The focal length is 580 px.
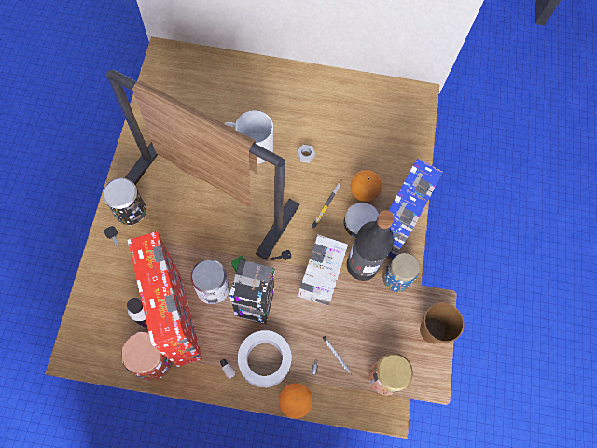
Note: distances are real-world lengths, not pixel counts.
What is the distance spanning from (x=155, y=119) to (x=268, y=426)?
3.854 ft

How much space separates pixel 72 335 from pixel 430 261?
4.310ft

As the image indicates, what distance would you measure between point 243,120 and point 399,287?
0.536 m

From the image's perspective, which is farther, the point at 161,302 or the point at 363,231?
the point at 363,231

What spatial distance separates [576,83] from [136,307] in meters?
2.110

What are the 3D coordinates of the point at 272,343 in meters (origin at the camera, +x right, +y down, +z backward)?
(-0.055, 0.257, -1.262)

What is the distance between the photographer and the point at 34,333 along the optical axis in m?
1.992

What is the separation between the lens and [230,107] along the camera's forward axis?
1.499 m

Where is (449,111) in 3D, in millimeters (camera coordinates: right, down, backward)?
(614, -458, -2380)

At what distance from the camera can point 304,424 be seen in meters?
1.925

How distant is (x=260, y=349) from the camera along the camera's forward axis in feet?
4.209

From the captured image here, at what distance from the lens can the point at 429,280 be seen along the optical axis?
2120 millimetres

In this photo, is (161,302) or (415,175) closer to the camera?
(161,302)

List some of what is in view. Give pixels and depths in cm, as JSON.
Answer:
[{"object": "box", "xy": [323, 270], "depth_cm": 127.9}, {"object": "can", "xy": [359, 217], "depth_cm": 136.8}, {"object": "cup", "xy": [441, 324], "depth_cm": 131.6}]

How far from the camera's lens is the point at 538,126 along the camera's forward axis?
237.3 centimetres

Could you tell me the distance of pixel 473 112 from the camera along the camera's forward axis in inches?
93.83

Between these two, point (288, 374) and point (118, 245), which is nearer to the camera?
point (288, 374)

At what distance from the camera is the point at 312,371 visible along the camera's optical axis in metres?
1.263
